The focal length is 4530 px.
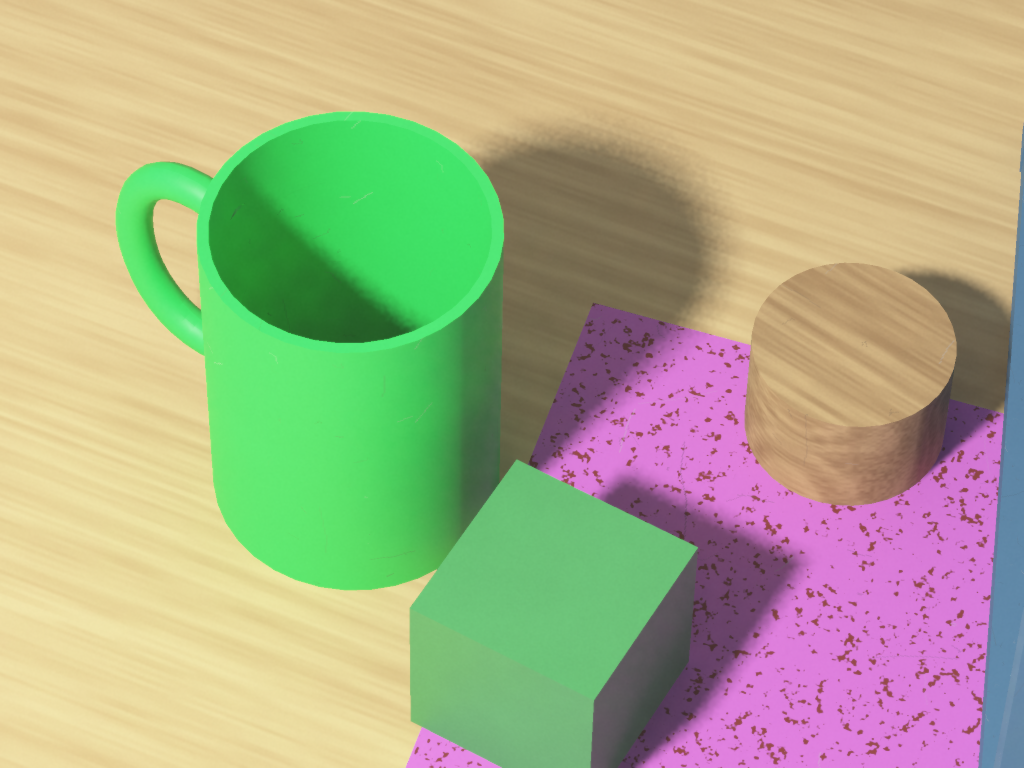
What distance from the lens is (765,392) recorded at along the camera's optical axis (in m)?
1.206

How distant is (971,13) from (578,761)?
29.6 centimetres

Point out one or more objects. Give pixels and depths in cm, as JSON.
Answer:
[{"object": "mug", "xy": [339, 268], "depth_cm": 121.4}]

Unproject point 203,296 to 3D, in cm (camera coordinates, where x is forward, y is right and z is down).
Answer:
(114.7, -7.8, -2.2)

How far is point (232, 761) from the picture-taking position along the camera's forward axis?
46.21 inches

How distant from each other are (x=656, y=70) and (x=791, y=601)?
18.7 centimetres

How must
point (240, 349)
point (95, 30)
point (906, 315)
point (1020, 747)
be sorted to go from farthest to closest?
point (95, 30)
point (906, 315)
point (240, 349)
point (1020, 747)

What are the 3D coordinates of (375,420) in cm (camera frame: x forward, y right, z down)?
(114.4, -3.4, 0.9)

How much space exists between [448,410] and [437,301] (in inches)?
2.57

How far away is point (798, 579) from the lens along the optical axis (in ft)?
3.968

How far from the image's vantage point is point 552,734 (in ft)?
3.761

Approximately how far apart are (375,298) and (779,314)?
0.109m

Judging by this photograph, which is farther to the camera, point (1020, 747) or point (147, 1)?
point (147, 1)

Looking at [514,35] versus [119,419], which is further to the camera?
[514,35]

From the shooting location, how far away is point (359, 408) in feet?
3.738

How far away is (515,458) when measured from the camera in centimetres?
123.2

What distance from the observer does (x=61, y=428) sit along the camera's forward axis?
1.236 meters

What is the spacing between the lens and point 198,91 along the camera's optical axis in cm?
130.7
